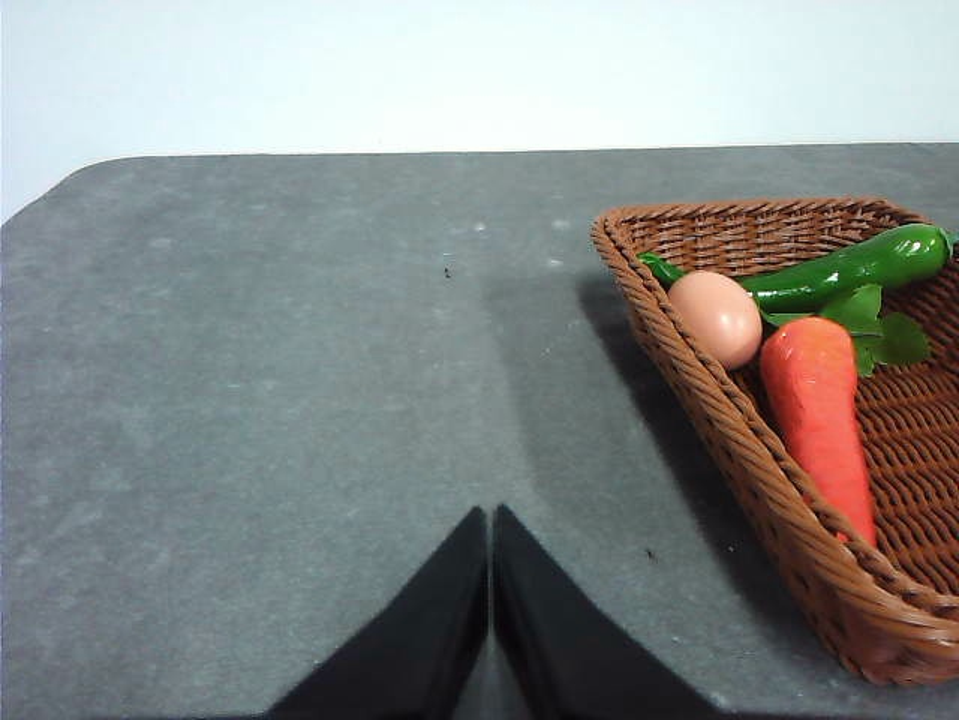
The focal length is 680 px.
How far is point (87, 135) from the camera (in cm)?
66.1
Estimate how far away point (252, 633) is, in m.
0.240
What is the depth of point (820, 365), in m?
0.294
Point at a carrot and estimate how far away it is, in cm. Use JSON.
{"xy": [818, 422], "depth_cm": 27.2}
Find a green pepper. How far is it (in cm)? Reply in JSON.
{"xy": [839, 267], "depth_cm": 37.5}
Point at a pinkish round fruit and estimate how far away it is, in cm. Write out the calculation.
Position in the image: (718, 315)
Opposite edges: (688, 273), (753, 358)
Size in the image = √((753 − 688)² + (358 − 273)²) = 107 px
Physical size ≈ 5.4 cm
Distance from the camera = focal length × physical size / size in the image = 680 × 5.4 / 107 = 34.3 cm
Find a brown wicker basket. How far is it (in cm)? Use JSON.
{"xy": [718, 407], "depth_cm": 24.7}
